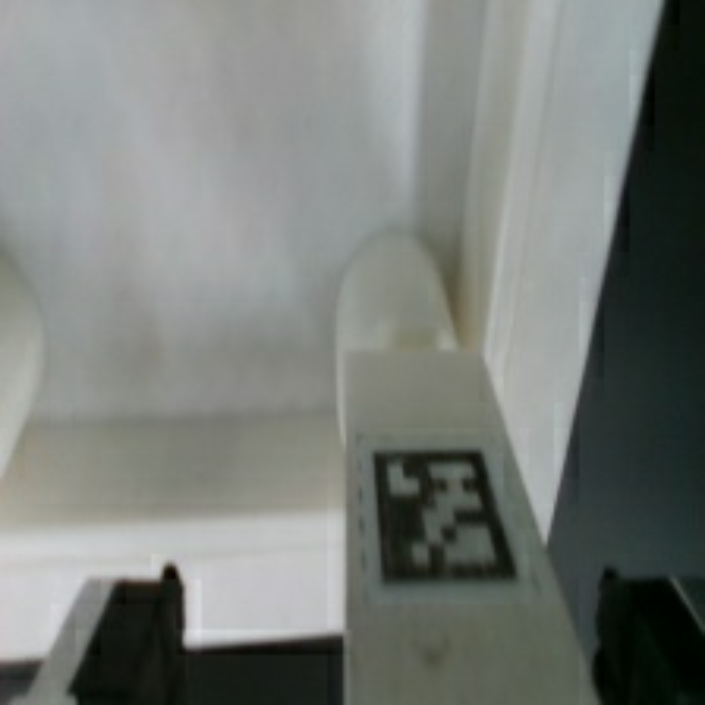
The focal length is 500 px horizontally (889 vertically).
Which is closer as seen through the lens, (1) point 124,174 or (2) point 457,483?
(2) point 457,483

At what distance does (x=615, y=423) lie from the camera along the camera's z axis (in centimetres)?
17.2

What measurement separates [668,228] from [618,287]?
0.017m

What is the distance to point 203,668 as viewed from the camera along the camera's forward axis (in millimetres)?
190

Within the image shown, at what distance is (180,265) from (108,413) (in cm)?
3.6

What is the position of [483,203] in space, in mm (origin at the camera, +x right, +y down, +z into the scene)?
(31, -20, 123)

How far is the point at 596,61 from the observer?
103 mm

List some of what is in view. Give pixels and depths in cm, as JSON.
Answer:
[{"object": "large white rimmed panel", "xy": [190, 253], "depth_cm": 13.5}, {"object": "white leg", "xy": [435, 473], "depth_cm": 8.8}]

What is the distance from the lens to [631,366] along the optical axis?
0.543 feet

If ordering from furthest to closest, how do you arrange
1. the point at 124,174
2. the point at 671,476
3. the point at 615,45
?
the point at 671,476 → the point at 124,174 → the point at 615,45

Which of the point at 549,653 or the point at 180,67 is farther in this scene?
the point at 180,67

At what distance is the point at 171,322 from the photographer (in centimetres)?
14.0

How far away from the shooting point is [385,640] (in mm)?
67

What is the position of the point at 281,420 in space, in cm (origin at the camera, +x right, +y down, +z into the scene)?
(-2.3, 1.3, 15.3)

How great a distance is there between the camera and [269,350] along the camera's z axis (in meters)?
0.146

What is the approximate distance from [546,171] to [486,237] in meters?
0.016

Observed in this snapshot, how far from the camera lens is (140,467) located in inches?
5.51

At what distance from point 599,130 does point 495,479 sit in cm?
5.2
